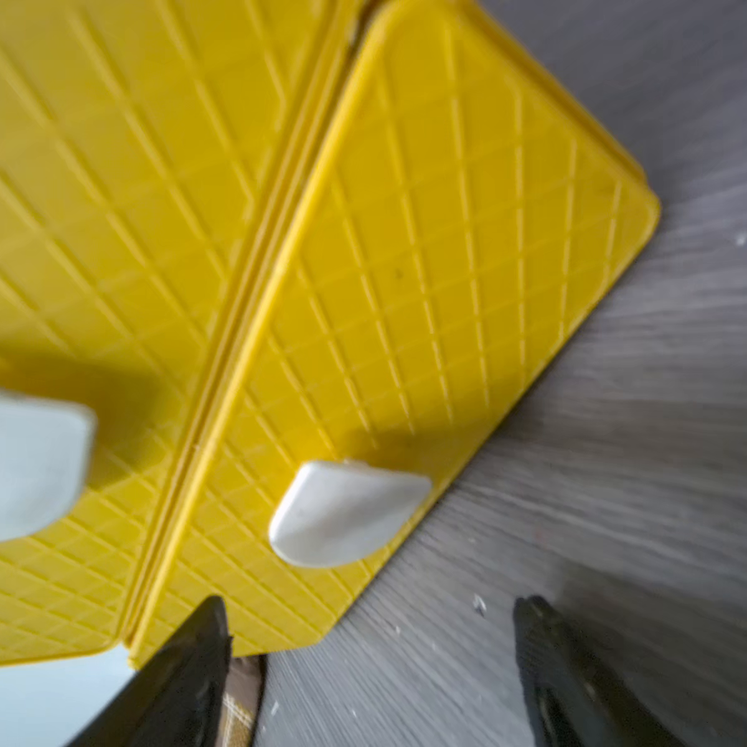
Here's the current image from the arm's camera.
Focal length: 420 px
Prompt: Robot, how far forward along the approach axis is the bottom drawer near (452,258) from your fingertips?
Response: roughly 0.015 m

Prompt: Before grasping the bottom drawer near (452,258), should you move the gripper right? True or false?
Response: true

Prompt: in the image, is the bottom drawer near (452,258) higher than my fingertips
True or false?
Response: true

